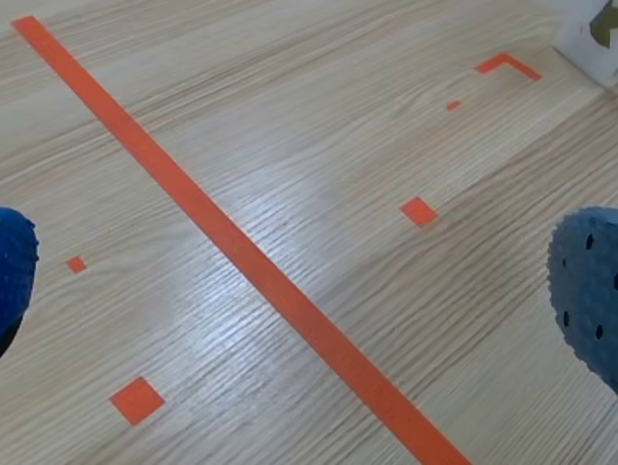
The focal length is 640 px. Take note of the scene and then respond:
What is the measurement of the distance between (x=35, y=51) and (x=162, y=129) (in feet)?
0.421

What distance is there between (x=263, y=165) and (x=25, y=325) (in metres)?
0.183

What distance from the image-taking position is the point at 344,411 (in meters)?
0.330

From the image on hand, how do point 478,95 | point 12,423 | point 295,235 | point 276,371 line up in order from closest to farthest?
1. point 12,423
2. point 276,371
3. point 295,235
4. point 478,95

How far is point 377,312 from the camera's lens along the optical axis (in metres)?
0.371

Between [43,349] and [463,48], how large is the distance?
1.370 ft

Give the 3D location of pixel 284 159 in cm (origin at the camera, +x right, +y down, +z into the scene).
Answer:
(-1.7, -5.0, 43.5)

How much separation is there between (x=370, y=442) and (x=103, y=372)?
13.8 cm

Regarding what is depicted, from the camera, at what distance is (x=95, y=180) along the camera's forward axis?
0.395 metres

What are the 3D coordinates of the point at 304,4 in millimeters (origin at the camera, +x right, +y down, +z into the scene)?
(-5, -201, 558)

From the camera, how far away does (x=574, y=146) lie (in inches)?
19.51

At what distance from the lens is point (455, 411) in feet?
1.121

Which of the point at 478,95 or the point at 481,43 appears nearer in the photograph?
the point at 478,95

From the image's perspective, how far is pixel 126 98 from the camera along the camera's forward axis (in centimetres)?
44.6

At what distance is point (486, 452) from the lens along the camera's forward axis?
0.331 meters

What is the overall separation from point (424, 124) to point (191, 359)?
0.255 metres

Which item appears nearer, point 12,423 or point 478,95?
point 12,423

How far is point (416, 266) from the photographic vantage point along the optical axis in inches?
15.62

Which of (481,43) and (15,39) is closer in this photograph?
(15,39)

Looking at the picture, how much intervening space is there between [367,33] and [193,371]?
341 mm

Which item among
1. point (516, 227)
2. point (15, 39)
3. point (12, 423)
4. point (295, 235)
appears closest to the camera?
point (12, 423)

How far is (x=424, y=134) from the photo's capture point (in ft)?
1.560

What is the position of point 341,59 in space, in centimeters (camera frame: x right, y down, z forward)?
(2.5, -13.9, 51.6)
